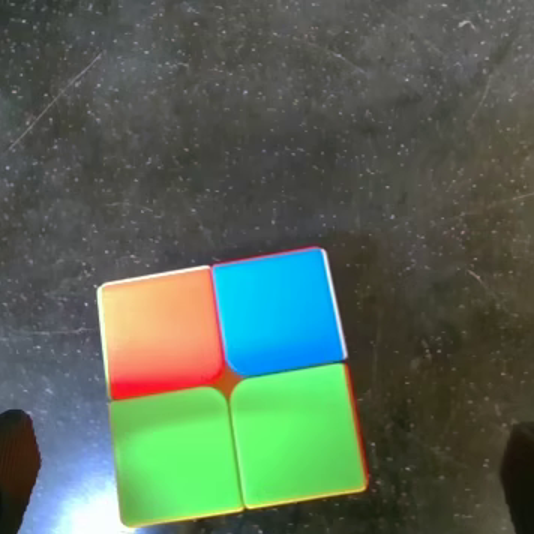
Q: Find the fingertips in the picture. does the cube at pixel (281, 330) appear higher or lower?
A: Higher.
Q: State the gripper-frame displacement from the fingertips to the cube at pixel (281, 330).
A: 0.002 m to the right, 0.016 m up, 0.011 m forward.
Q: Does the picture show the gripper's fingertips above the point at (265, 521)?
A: Yes.
